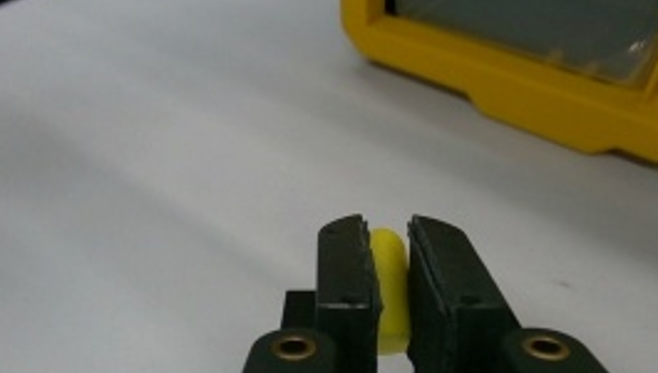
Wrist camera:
How far away does the point at (309, 93) sit from the point where this was shot?
~260 mm
How do the point at (527, 361) and the point at (1, 103) compare, which is closer to the camera?
the point at (527, 361)
For my depth test, please say which of the point at (212, 202) and the point at (525, 324) is the farther object.
the point at (212, 202)
Quick one: depth of the point at (363, 314)?
~76 mm
Can you tell how far the point at (212, 210) is from the camera?
~206 mm
Tell me the distance between the point at (212, 202) and the point at (525, 324).
~121 mm
If you measured straight from the point at (363, 314) to the point at (212, 210) with a ruler, what would you get?
~139 mm
